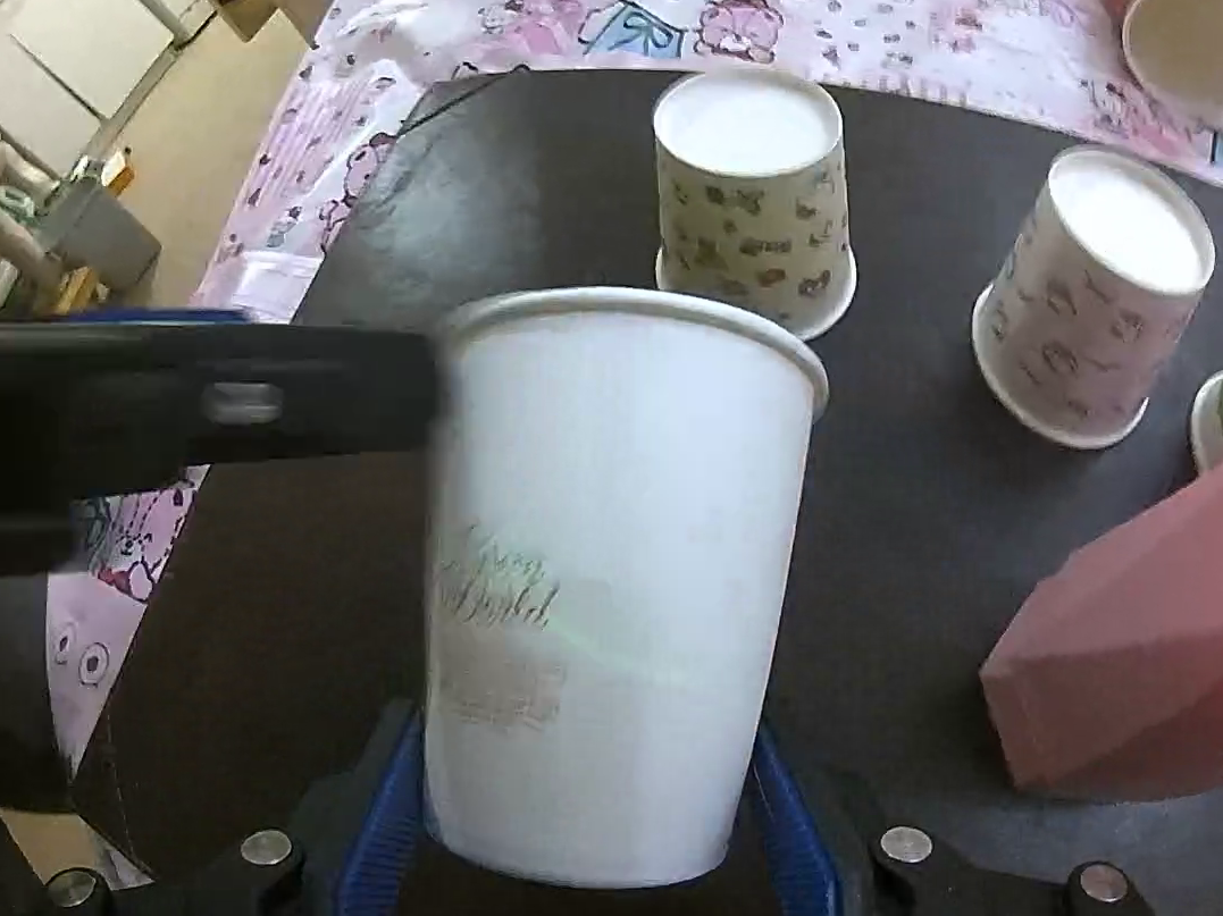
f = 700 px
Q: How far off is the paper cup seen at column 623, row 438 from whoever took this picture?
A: 9.6 cm.
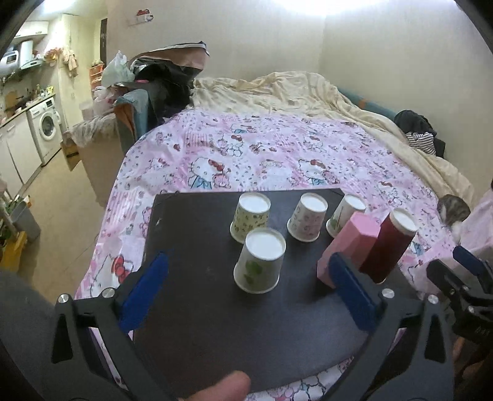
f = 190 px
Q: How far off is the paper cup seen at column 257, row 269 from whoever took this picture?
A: 22.7 cm.
